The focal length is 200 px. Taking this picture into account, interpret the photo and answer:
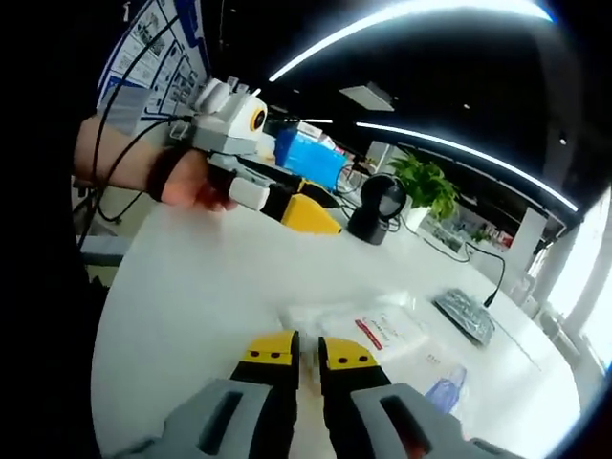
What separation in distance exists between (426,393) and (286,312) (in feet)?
0.429

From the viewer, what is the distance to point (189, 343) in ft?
0.286

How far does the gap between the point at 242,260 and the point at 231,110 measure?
0.146m

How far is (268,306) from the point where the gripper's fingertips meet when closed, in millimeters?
53

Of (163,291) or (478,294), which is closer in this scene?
(163,291)

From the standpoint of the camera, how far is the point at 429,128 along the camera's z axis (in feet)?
11.222

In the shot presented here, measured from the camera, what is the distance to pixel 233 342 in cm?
10.4

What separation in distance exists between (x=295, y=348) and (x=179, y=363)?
6.6cm

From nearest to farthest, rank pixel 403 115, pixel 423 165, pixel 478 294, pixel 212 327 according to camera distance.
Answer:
pixel 212 327 < pixel 478 294 < pixel 423 165 < pixel 403 115

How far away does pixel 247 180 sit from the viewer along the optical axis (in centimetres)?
15.8

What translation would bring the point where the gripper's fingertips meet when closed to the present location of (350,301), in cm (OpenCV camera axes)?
(2.1, 1.0, 6.5)

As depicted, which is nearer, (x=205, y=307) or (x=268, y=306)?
(x=205, y=307)

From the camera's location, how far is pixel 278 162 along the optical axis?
0.614 metres

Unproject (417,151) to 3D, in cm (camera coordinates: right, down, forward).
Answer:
(269.5, -228.8, 471.5)

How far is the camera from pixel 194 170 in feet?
0.600

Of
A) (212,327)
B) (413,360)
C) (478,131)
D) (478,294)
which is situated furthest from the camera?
(478,131)

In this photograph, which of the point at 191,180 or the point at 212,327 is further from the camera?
the point at 191,180

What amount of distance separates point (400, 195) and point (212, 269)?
35.6 centimetres

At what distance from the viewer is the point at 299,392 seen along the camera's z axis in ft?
0.295

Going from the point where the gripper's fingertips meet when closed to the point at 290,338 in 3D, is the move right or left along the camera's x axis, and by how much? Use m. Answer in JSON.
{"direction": "left", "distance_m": 0.026}

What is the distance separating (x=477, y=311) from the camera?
27.9cm

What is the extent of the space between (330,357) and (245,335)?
63mm

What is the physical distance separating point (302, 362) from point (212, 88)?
23.8 cm

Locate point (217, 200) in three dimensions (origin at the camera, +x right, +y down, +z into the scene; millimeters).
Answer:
(-109, -38, 197)

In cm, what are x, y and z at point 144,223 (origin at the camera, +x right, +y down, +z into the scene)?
(-18.1, -1.3, 15.3)

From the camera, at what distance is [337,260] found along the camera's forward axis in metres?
0.265

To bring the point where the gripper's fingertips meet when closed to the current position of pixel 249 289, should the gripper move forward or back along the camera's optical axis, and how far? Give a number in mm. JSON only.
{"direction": "forward", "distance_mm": 26}
